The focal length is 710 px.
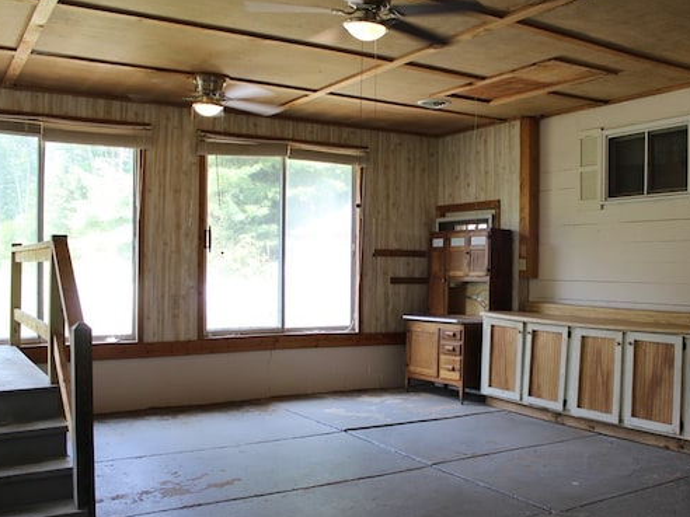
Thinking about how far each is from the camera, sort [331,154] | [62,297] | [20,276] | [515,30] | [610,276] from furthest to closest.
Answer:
[331,154] > [610,276] > [20,276] > [515,30] > [62,297]

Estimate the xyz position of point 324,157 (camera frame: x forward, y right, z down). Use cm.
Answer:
(742, -21, -106)

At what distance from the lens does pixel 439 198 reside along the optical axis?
8067mm

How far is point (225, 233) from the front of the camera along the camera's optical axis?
695cm

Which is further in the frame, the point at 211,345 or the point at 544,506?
the point at 211,345

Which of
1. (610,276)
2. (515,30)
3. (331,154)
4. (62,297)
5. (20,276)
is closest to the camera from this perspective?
(62,297)

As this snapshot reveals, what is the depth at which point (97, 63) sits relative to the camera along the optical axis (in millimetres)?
5400

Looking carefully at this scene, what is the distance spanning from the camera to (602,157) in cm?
629

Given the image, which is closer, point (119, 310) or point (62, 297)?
point (62, 297)

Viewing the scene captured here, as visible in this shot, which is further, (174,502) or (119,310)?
(119,310)

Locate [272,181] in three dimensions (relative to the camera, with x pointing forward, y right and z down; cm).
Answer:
(720, -73, -78)

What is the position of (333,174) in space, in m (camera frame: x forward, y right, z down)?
(7.58, -0.12, -0.90)

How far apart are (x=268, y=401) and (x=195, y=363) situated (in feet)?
2.61

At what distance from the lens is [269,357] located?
7122mm

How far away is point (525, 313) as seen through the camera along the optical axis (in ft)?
22.2

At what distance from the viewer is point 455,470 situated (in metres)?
4.58

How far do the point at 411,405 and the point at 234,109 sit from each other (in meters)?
3.31

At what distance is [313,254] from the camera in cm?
744

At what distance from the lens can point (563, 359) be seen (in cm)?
580

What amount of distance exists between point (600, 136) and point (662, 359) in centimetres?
226

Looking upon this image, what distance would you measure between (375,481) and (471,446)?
112 cm

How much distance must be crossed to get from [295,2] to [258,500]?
285 centimetres

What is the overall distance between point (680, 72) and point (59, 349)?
4.71m
